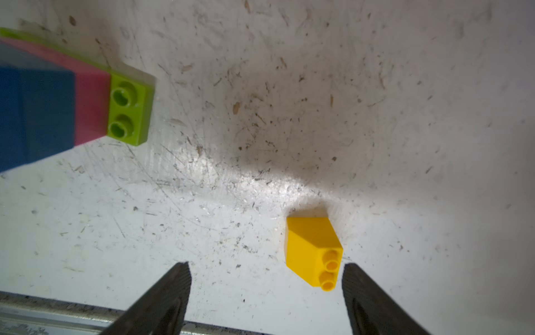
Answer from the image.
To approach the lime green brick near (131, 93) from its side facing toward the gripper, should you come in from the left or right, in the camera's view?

right

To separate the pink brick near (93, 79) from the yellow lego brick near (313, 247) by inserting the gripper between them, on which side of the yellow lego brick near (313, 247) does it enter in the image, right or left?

left

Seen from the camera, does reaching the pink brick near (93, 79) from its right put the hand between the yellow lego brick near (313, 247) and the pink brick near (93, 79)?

yes

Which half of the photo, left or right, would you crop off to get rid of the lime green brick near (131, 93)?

left

